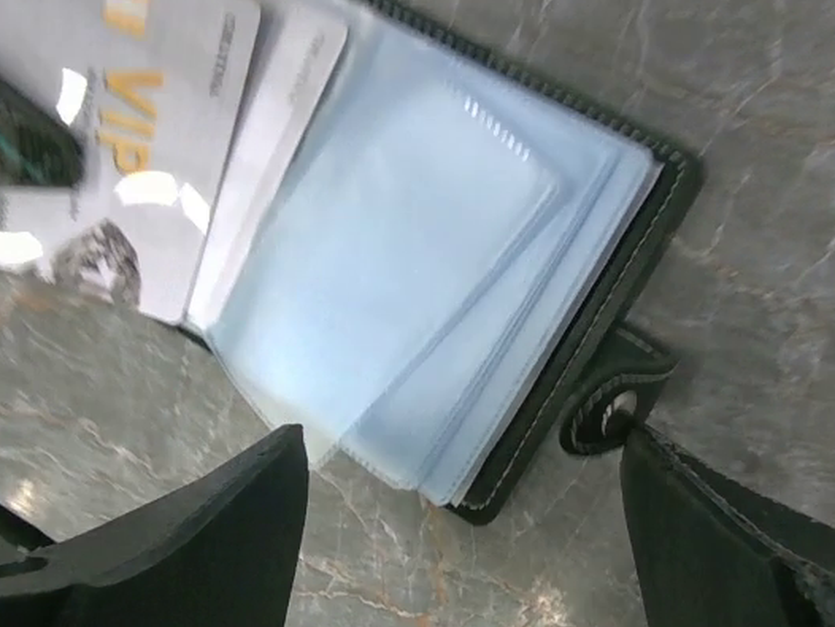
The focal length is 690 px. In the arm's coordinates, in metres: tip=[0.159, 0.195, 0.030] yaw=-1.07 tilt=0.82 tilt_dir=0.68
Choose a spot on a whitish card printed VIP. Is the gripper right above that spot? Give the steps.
Whitish card printed VIP: at (126, 50)
Going straight down, the gripper lands at: (476, 425)
Error right in the image ≈ -0.080 m
Error up in the image ≈ 0.088 m
Image right, in the arm's axes = (cos(yaw), sin(yaw)) = (cos(-1.07), sin(-1.07)) = (0.480, -0.877)
Image up, in the arm's axes = (-sin(yaw), cos(yaw)) = (0.877, 0.480)
Move = error right * image right + error up * image up = -0.080 * (0.480, -0.877) + 0.088 * (0.877, 0.480) = (0.039, 0.112) m
Target = tip + move = (0.159, 0.195) + (0.039, 0.112) = (0.198, 0.307) m
Distance to move = sqrt(0.039^2 + 0.112^2) = 0.119 m
Lined up (within 0.02 m)? 0.119 >= 0.02, so no
